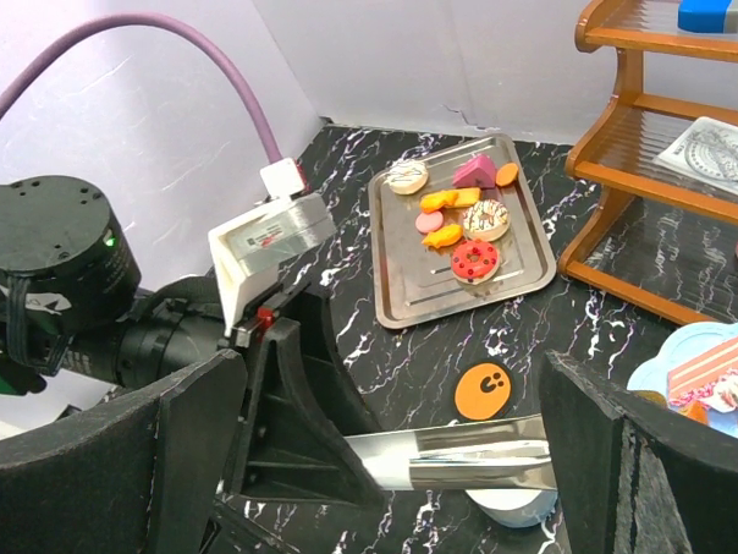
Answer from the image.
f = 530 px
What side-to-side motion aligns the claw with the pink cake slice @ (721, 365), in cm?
20.8 right
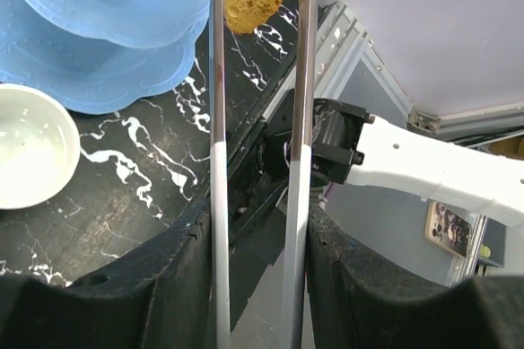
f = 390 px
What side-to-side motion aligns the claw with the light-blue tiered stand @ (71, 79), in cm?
18.4 left
